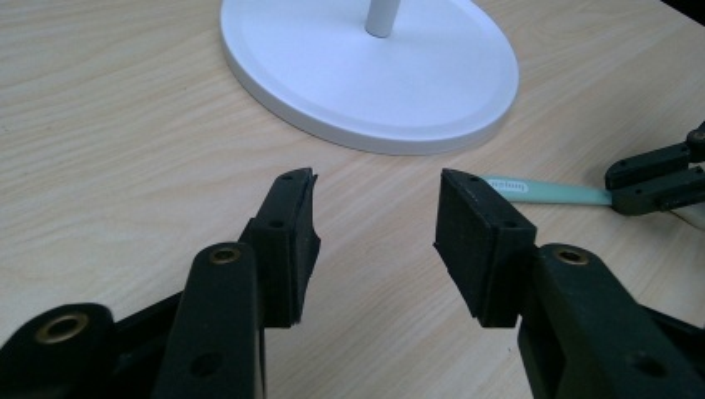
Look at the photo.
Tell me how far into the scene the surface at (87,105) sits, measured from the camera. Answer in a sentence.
The camera is 7.3 inches from the surface at (87,105).
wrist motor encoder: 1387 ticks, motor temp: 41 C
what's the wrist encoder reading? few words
1387 ticks
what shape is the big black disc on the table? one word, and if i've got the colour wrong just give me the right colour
White
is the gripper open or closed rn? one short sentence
The gripper is open.
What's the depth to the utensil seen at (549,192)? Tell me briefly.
Around 8.1 inches.
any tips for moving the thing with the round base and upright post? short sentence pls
Grip it by the upright post and keep it vertical so it doesn't tip.
